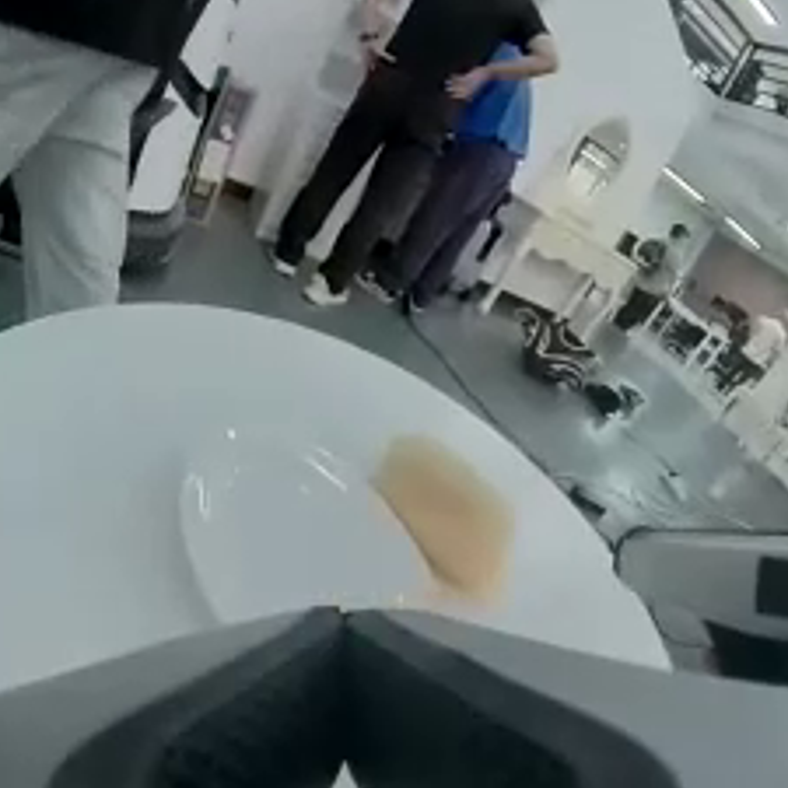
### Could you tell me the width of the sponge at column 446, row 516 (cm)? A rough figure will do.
Around 6 centimeters.

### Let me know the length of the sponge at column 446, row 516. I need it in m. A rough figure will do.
Around 0.11 meters.

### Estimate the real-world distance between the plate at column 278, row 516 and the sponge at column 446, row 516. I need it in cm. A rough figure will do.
Around 10 centimeters.

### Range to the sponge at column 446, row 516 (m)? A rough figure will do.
Around 0.30 meters.

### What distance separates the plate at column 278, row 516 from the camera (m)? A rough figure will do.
Around 0.29 meters.

